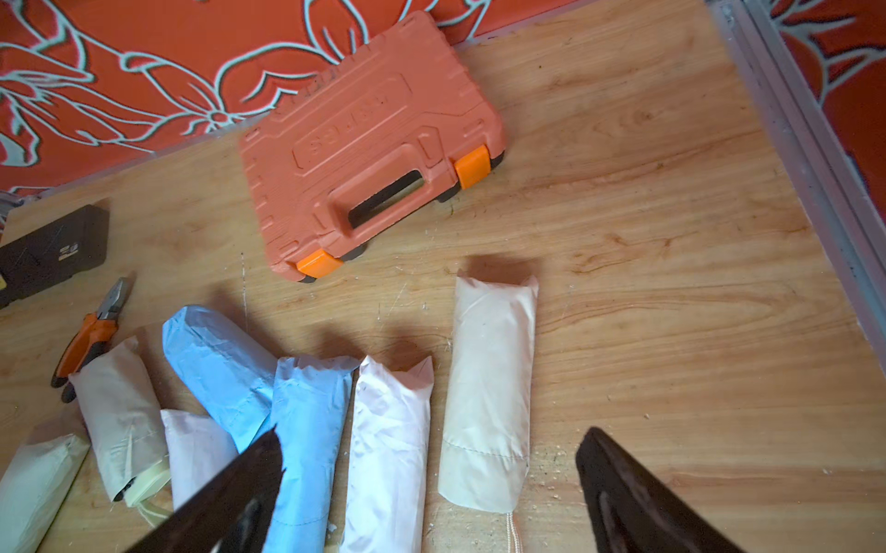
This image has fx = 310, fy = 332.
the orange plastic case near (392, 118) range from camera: 0.32 m.
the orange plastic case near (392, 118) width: 0.26 m.
